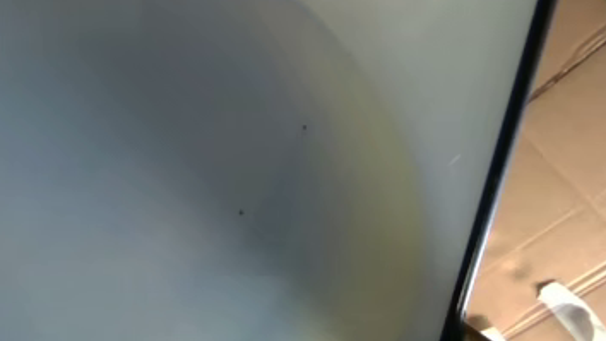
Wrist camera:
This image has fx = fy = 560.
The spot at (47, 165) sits 7 cm from the camera.
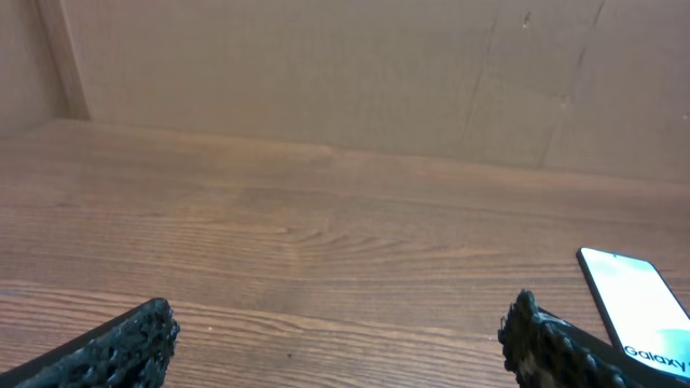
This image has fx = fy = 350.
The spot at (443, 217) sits 45 cm from the camera.
